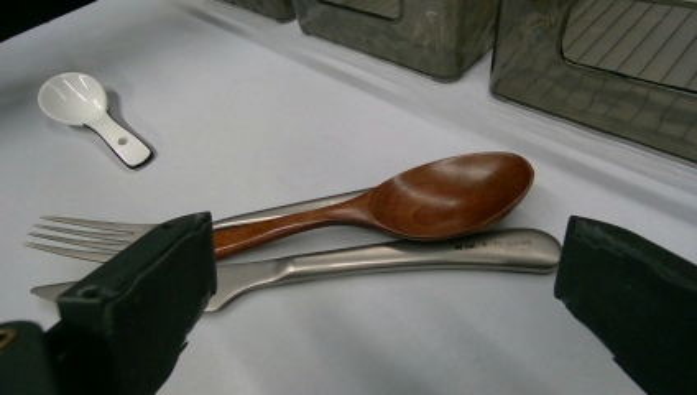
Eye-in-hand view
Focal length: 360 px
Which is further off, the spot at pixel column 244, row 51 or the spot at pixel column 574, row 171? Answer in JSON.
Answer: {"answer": "spot at pixel column 244, row 51"}
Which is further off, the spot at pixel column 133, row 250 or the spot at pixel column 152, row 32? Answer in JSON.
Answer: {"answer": "spot at pixel column 152, row 32"}
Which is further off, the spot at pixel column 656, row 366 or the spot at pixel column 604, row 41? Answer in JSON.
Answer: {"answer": "spot at pixel column 604, row 41"}
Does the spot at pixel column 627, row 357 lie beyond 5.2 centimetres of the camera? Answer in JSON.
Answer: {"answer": true}
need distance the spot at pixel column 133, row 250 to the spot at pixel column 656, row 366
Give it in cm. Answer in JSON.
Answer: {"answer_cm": 9.7}
